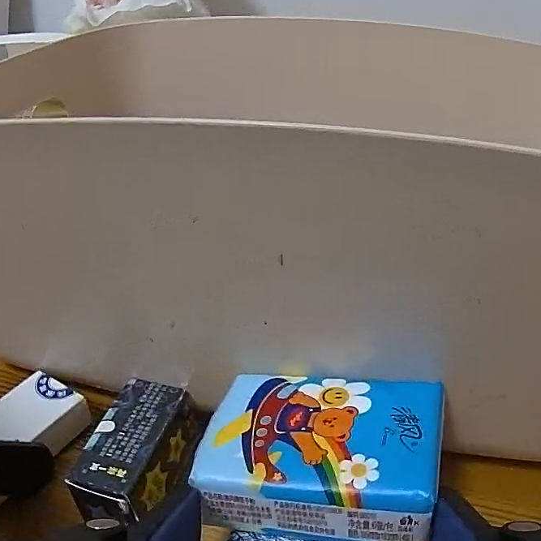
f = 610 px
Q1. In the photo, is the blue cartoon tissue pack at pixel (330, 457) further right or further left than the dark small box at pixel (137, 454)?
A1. Right.

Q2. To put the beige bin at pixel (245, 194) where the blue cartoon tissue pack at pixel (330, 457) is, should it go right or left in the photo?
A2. Right.

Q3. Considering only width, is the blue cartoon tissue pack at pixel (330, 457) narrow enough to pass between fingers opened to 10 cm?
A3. Yes.

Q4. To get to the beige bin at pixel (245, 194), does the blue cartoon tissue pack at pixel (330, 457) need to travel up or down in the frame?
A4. Up.

